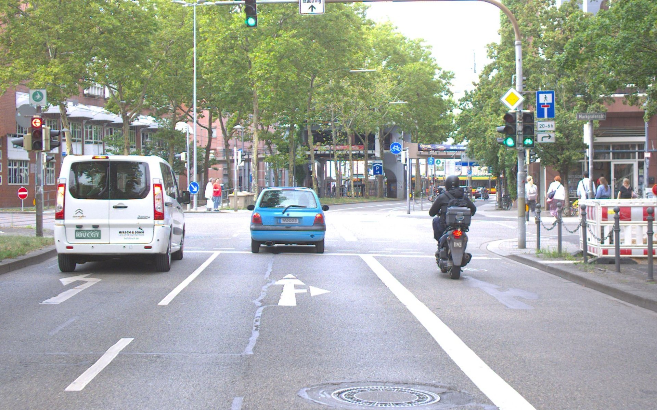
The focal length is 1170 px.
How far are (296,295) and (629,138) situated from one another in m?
48.6

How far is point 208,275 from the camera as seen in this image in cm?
1890

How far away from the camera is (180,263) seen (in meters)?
19.5

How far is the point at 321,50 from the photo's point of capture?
67174mm

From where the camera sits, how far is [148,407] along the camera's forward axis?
7996 mm

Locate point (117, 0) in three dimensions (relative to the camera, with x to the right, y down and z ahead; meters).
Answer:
(-12.54, -11.97, 70.53)

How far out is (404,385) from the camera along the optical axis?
8.94 metres

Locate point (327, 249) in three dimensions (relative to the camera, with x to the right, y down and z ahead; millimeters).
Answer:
(35, 1078, 25812)

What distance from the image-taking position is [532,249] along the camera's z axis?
1047 inches

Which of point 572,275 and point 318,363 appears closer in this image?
point 318,363

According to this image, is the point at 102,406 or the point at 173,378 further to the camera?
the point at 173,378

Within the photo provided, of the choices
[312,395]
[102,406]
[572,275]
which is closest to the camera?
[102,406]

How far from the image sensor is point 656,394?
28.4ft

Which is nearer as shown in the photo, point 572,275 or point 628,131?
point 572,275

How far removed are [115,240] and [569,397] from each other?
37.9ft

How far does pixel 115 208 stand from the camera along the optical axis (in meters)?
18.8

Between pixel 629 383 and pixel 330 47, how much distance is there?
6823 cm

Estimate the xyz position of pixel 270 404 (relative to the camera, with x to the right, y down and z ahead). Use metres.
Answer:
(-0.39, 1.40, 8.10)

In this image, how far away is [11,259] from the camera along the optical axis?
64.3 feet

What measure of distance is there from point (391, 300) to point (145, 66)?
6343 cm

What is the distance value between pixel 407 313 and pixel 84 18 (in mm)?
57574

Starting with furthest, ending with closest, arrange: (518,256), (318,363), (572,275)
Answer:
(518,256), (572,275), (318,363)

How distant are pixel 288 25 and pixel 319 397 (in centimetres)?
6083
